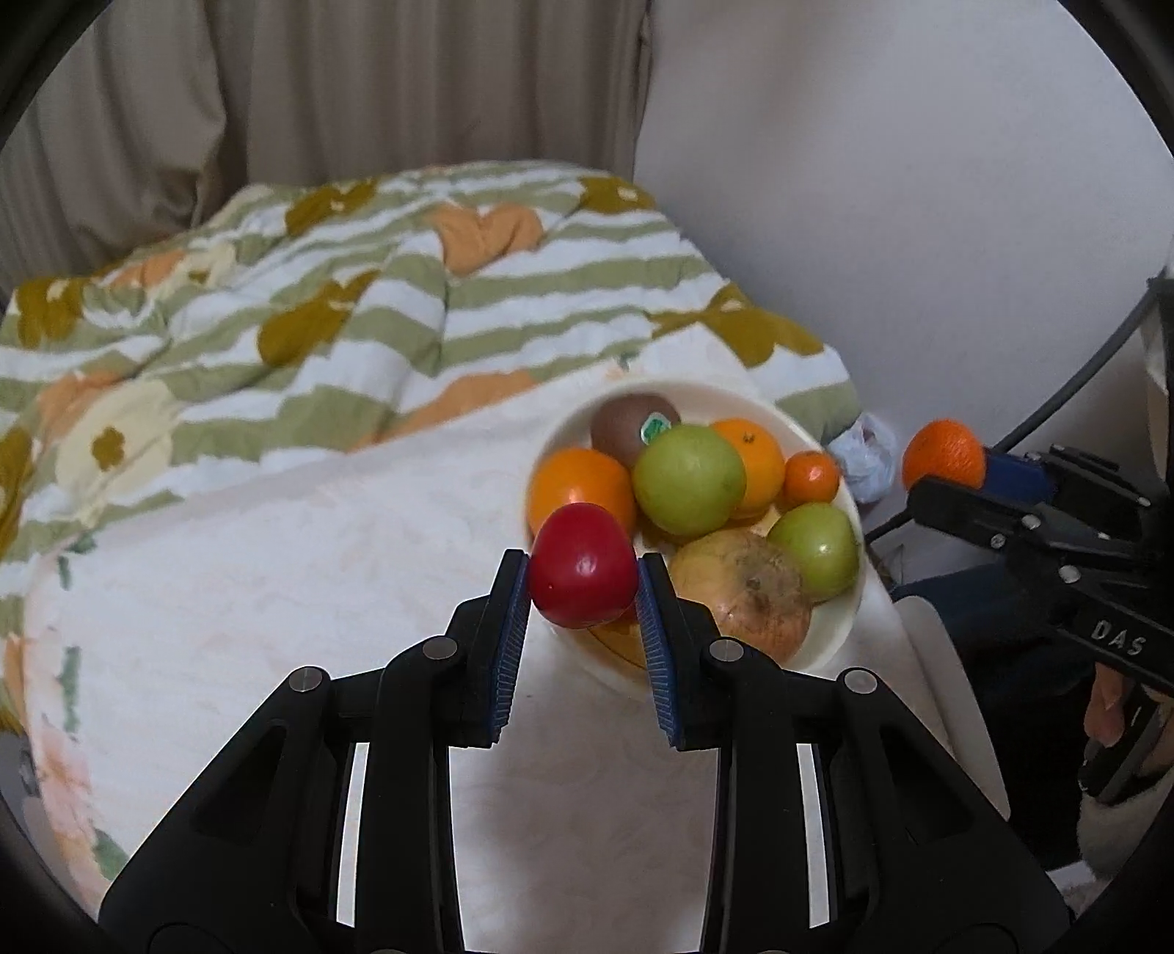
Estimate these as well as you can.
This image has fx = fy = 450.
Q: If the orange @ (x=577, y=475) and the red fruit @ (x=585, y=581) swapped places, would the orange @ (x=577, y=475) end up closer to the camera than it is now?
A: yes
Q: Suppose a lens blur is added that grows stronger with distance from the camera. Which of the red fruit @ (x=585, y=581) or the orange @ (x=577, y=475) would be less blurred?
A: the red fruit
